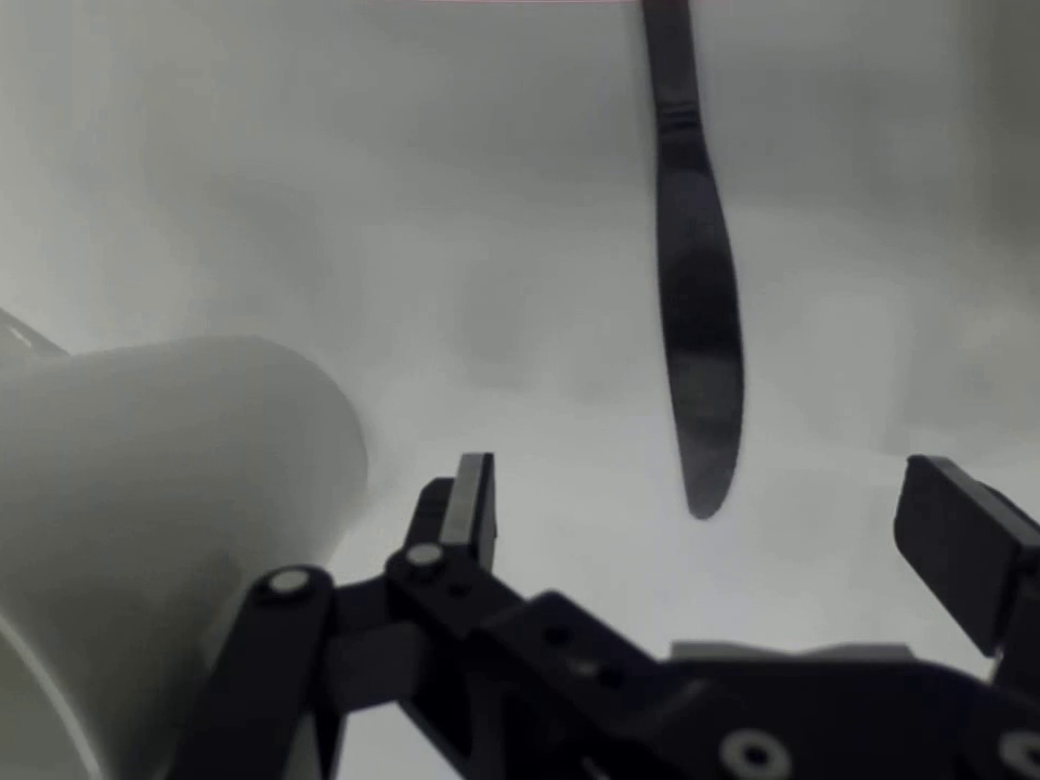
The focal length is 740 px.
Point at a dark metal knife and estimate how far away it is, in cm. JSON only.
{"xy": [700, 310], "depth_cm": 16.5}
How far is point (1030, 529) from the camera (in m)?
0.121
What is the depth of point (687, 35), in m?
0.149
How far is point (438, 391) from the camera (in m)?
0.180
